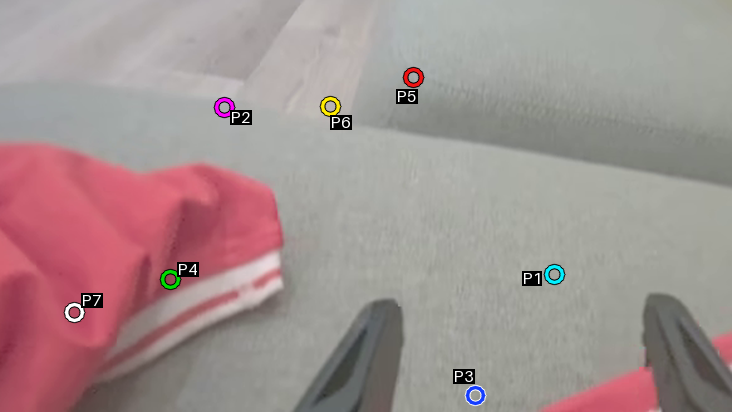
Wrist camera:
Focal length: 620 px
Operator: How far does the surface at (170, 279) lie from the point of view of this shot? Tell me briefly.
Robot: I'd say 0.218 meters.
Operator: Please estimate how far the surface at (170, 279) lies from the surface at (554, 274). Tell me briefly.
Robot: Around 0.147 meters.
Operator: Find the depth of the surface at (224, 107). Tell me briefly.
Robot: Around 0.381 meters.
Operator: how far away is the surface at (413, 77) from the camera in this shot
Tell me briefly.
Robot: Somewhere near 0.552 meters.
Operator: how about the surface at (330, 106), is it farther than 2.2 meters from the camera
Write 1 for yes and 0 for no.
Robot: 0
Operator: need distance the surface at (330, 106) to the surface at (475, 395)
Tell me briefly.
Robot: They're about 1.050 meters apart.
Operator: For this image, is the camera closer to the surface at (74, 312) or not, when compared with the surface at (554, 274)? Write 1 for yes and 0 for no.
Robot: 1
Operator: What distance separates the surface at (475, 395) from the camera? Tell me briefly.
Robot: About 0.199 meters from the camera.
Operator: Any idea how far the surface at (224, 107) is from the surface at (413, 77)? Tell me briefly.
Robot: Just about 0.217 meters.
